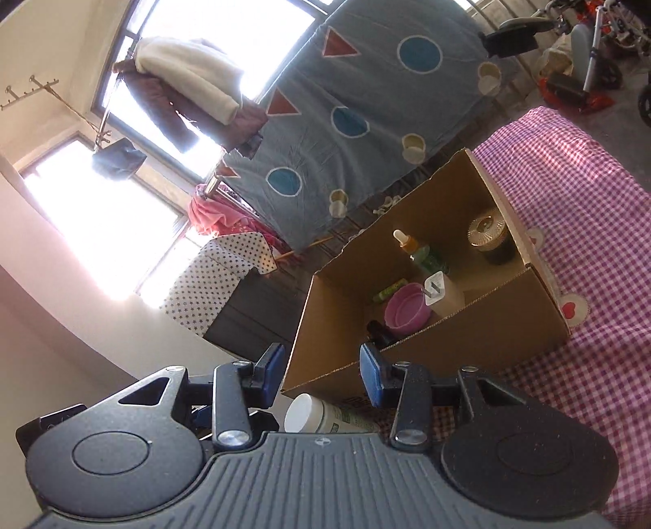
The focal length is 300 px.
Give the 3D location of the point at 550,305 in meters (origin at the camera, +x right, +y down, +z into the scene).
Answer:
(0.162, 0.019, 0.171)

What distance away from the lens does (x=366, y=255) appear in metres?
0.440

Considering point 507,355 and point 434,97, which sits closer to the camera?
point 507,355

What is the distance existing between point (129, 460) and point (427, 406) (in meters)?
0.070

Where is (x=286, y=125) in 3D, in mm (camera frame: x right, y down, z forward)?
(-193, -805, 1454)

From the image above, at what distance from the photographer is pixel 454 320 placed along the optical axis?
0.202m

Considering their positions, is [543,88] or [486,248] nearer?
[486,248]

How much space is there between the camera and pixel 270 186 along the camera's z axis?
5.663ft

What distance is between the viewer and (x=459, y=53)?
101.1cm

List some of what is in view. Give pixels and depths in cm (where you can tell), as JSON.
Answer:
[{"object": "white-capped tube", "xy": [326, 417], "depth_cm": 29.1}, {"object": "checked worktop", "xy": [590, 244]}]

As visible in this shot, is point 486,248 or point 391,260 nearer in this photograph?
point 486,248

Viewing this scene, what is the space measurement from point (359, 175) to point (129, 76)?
125.7 cm

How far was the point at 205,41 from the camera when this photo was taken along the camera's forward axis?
1.023m

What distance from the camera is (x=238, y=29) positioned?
122.2 cm

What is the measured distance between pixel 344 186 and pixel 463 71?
0.914 metres

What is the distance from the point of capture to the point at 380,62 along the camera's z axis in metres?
1.136

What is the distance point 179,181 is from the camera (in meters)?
2.002

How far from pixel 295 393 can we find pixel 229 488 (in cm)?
31.6
